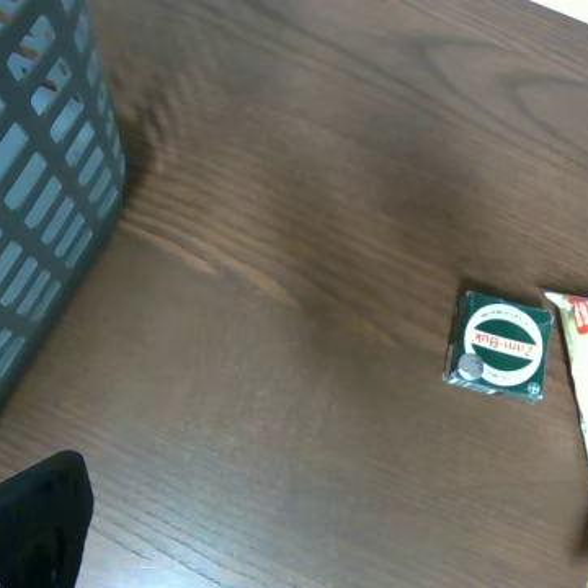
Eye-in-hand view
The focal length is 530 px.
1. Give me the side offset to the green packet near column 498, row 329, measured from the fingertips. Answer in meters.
0.106 meters right
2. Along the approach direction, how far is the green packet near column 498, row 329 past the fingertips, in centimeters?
24.2 centimeters
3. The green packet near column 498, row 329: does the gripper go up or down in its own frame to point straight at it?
down
